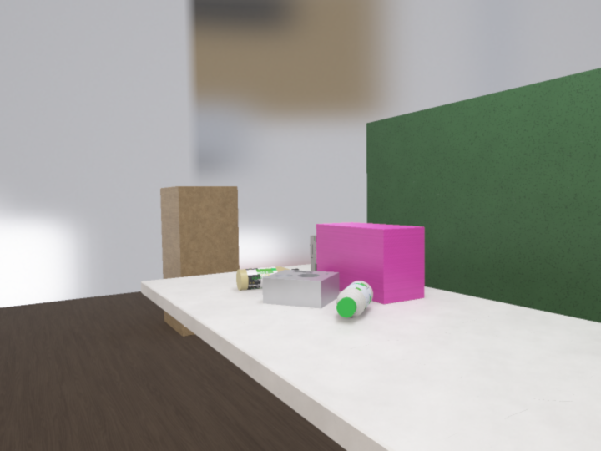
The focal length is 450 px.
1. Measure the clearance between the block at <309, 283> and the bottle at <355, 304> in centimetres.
Roughly 3.8 centimetres.
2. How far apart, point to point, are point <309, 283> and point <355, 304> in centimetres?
Roughly 12.7 centimetres.
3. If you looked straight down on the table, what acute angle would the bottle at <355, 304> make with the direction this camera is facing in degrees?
Roughly 19 degrees.
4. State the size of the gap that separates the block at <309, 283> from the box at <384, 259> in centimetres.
Roughly 3.2 centimetres.
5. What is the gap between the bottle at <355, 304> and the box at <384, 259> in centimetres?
Roughly 3.2 centimetres.
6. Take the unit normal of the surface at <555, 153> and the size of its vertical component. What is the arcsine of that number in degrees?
Roughly 0 degrees.
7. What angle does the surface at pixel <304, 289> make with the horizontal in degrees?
Roughly 90 degrees.
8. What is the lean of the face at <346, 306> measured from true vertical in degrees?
Roughly 0 degrees.
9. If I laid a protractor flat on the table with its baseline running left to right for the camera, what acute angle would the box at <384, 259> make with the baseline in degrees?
Roughly 61 degrees.
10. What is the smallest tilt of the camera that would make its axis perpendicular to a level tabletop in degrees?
Roughly 87 degrees.
